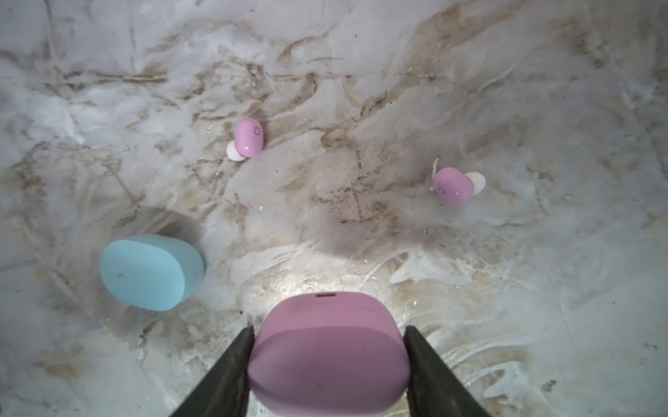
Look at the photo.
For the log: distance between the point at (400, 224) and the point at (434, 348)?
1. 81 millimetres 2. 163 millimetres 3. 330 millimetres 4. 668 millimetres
1.
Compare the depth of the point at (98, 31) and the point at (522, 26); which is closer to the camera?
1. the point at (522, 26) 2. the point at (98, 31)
1.
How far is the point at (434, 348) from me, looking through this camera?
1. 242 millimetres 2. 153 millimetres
2.
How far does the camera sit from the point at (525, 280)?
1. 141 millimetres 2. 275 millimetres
1.
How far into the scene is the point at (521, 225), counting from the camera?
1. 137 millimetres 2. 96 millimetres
1.
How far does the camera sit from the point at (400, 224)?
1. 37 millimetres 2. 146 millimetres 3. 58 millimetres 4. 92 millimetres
2.
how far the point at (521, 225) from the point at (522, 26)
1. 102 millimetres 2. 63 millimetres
1.
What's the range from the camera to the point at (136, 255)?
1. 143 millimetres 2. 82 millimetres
1.
